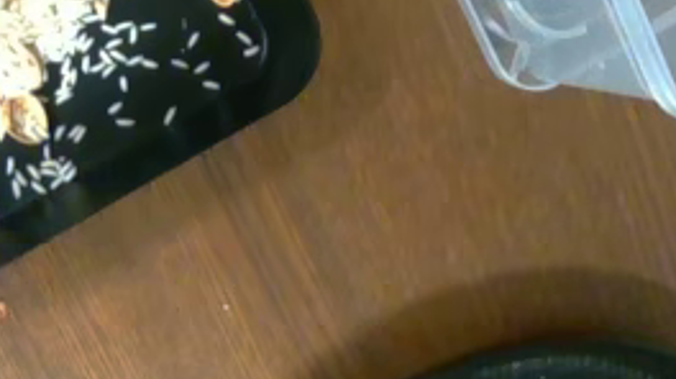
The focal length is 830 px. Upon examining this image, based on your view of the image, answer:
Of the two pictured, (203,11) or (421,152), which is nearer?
(203,11)

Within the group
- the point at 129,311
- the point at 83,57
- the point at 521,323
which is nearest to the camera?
the point at 83,57

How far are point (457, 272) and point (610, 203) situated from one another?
3.25 inches

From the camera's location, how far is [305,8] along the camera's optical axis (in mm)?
295

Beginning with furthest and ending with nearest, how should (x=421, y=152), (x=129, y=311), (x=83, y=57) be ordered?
1. (x=421, y=152)
2. (x=129, y=311)
3. (x=83, y=57)

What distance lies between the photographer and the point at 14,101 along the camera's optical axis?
11.57 inches

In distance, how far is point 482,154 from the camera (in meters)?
0.37

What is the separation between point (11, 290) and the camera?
311mm

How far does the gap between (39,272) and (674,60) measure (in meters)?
0.25

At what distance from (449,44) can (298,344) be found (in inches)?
5.57

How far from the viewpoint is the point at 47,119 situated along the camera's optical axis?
0.30 m

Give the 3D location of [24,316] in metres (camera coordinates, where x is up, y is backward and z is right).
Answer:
(-0.048, -0.314, -0.119)

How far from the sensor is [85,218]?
0.30 meters

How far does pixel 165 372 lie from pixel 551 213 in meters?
0.18

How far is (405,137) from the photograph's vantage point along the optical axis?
354mm

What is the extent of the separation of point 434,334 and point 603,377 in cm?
8.8

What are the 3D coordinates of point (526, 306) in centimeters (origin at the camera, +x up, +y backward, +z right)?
(-5.2, -38.5, 8.5)

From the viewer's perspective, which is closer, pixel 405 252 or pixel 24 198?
pixel 24 198

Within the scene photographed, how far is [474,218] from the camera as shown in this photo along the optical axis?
1.213ft

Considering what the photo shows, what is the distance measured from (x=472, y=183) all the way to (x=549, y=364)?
0.299 ft

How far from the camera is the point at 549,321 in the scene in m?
0.39

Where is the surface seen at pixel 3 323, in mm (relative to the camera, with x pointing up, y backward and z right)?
(-51, -312, -126)

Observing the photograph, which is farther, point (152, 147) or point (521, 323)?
point (521, 323)
